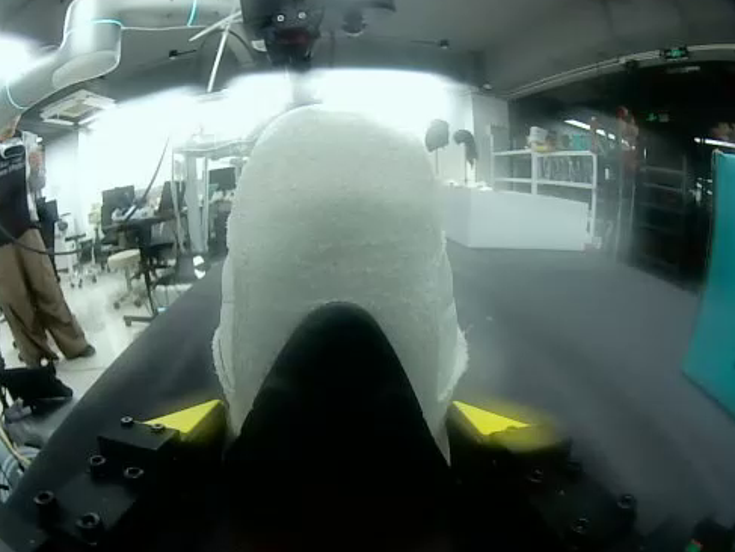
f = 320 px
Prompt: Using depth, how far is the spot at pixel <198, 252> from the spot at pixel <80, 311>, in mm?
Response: 1521

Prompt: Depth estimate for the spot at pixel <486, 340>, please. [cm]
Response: 20.7

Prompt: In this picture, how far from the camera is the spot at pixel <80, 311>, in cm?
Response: 203.5

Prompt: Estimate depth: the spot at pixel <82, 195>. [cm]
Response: 331.6

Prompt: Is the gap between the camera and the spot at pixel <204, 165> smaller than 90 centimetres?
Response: Nope

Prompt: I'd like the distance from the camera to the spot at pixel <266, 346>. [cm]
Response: 7.8

